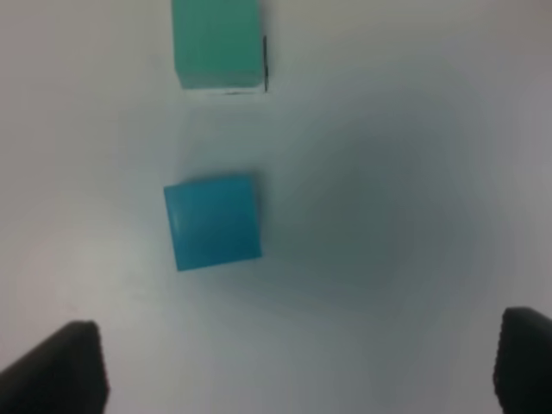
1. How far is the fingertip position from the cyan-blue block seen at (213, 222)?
5.2 in
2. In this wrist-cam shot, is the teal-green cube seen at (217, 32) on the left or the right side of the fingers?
Left
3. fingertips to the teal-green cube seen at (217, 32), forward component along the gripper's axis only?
6.4 in
